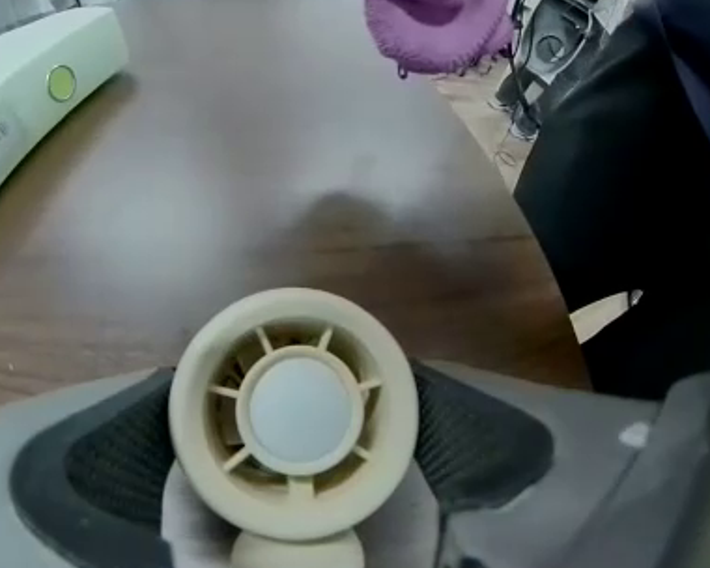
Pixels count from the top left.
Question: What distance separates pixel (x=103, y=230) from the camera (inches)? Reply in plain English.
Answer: From the lens, pixel (x=103, y=230) is about 4.4 inches away.

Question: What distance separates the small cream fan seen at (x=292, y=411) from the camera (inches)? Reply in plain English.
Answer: From the lens, the small cream fan seen at (x=292, y=411) is about 2.7 inches away.

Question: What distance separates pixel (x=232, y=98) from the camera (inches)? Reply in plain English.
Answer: From the lens, pixel (x=232, y=98) is about 7.0 inches away.

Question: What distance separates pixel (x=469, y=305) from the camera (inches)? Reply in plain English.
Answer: From the lens, pixel (x=469, y=305) is about 6.0 inches away.

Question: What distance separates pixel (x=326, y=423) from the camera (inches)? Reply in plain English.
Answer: From the lens, pixel (x=326, y=423) is about 2.8 inches away.

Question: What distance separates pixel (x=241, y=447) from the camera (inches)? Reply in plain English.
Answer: From the lens, pixel (x=241, y=447) is about 2.8 inches away.

